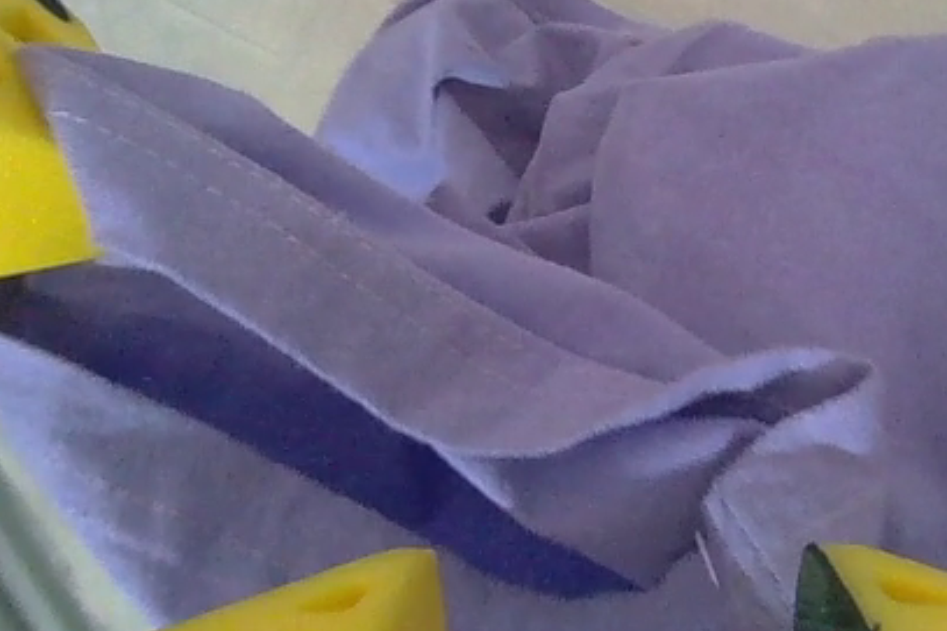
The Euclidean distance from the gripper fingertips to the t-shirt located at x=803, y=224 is 5 inches.
